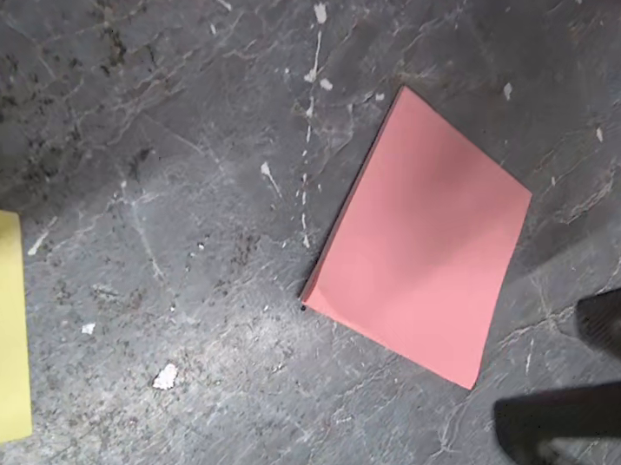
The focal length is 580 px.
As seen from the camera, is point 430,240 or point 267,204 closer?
point 267,204

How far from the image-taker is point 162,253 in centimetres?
16.3

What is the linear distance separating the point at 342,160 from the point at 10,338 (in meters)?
0.106

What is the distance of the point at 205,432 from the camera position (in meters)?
0.180

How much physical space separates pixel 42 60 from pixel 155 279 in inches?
2.40

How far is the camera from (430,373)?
222mm

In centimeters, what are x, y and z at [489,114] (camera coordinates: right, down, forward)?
(6.6, -4.1, 21.5)

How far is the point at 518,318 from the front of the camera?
0.793 ft

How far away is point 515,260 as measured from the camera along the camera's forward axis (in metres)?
0.235

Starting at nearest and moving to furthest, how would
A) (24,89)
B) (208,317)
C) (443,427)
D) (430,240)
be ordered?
(24,89) → (208,317) → (430,240) → (443,427)

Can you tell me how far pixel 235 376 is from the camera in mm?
181

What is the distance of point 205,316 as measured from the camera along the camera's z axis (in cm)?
17.3

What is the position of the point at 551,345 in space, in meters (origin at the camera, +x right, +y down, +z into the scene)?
(0.103, 0.045, 0.255)

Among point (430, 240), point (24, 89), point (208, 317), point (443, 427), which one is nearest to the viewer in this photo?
point (24, 89)

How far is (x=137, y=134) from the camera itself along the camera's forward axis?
0.154 m

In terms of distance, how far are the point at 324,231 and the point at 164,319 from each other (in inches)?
2.22

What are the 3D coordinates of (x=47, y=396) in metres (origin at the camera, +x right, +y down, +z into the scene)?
(-0.070, 0.040, 0.155)

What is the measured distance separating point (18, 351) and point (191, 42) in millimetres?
88

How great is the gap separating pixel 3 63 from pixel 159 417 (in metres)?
0.099

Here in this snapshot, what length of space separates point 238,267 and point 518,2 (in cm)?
13.8

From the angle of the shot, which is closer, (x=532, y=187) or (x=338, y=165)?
(x=338, y=165)

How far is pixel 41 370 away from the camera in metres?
0.153
